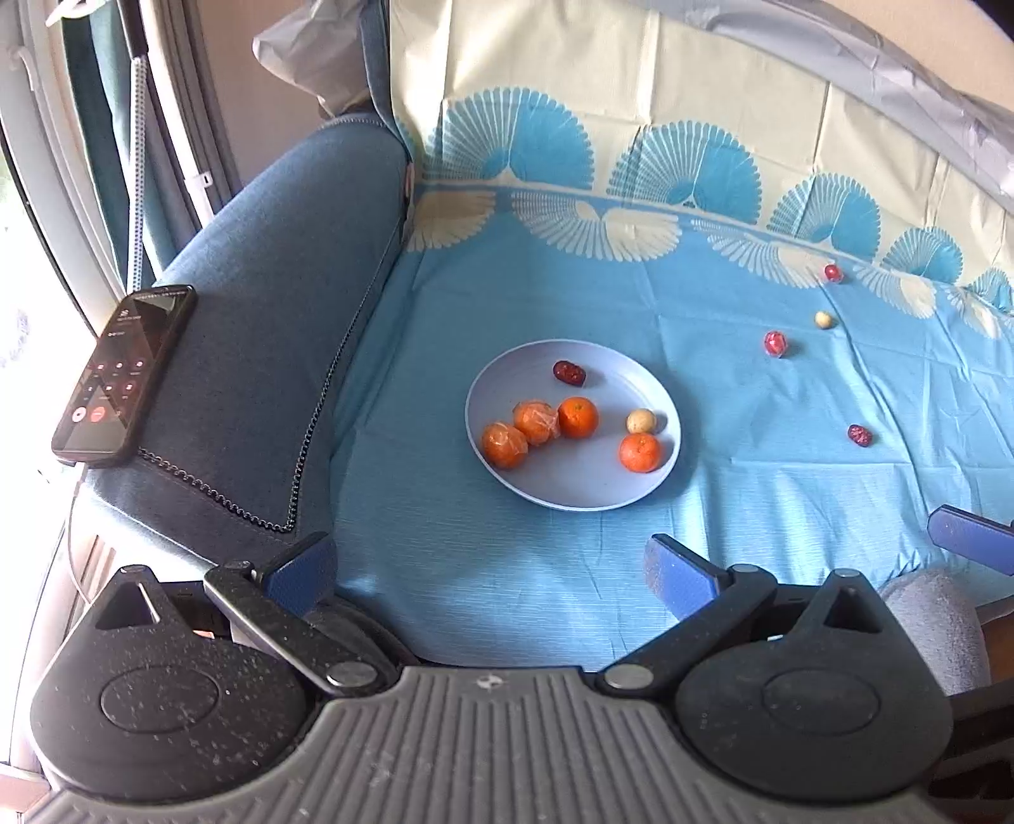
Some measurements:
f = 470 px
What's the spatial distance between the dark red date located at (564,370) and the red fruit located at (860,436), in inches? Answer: ~13.5 in
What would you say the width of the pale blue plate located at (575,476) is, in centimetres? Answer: Just about 19.2 cm.
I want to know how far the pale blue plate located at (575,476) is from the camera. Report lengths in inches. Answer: Approximately 15.4 in.
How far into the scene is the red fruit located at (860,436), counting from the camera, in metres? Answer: The camera is 0.403 m from the red fruit located at (860,436).
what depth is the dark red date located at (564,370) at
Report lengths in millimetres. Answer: About 451 mm.
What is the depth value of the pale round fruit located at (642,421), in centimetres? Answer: Approximately 40.9 cm.
